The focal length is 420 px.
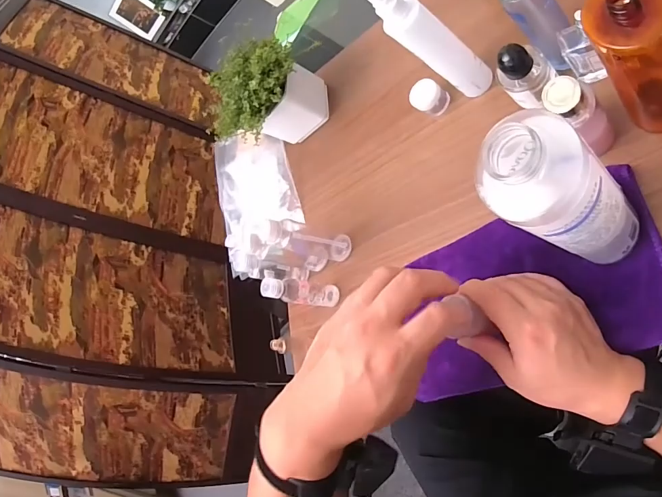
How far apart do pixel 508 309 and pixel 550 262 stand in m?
0.084

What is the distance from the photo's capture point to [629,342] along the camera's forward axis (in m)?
0.268

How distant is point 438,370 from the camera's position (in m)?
0.412

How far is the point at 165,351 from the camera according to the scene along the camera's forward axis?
4.088 feet

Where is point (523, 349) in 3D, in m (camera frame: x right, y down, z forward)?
(0.137, 0.077, 0.274)

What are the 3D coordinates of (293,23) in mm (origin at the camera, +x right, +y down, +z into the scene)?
(-285, -1318, 2228)

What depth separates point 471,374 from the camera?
38.4 cm

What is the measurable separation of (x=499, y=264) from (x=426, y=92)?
22.4cm

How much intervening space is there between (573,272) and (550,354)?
9.4 centimetres

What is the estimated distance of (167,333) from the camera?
127.8 centimetres

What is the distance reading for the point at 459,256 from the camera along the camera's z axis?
41.9cm

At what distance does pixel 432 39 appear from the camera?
1.187 ft

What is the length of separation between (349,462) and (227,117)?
0.495 meters

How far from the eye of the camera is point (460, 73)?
40.3cm

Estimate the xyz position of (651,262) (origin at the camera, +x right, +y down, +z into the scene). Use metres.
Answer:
(0.254, 0.017, 0.262)

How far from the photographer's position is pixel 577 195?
0.185 metres

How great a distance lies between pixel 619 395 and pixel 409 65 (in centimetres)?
47.4
